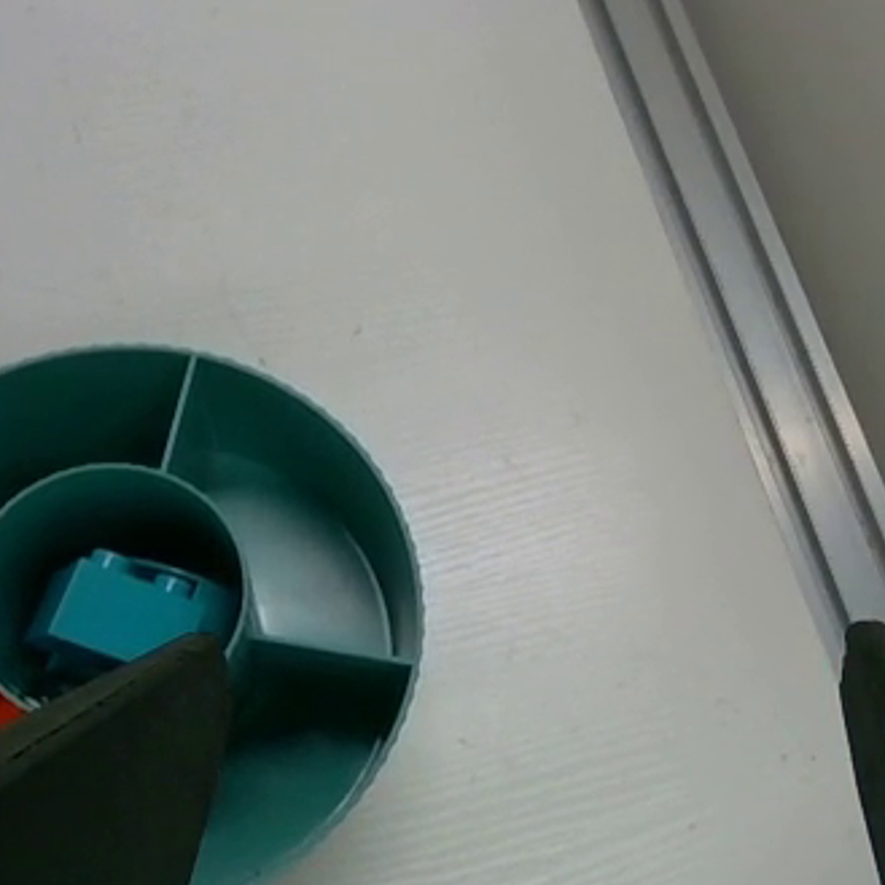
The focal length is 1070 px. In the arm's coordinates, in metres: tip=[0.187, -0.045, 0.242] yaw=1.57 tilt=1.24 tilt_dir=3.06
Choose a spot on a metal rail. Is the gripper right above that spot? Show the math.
Metal rail: pixel (741, 313)
Where the gripper would land: (406, 801)
Gap right in the image ~ 0.138 m
Gap up in the image ~ 0.209 m
Image right, in the arm's axes = (cos(yaw), sin(yaw)) = (cos(1.57), sin(1.57)) = (0.001, 1.000)
Image up, in the arm's axes = (-sin(yaw), cos(yaw)) = (-1.000, 0.001)
Move = gap right * image right + gap up * image up = 0.138 * (0.001, 1.000) + 0.209 * (-1.000, 0.001) = (-0.209, 0.138) m
Goal = tip + move = (0.187, -0.045) + (-0.209, 0.138) = (-0.022, 0.093) m
Distance to move = sqrt((-0.209)**2 + 0.138**2) = 0.250 m
Lined up (within 0.02 m)? 0.250 >= 0.02, so no
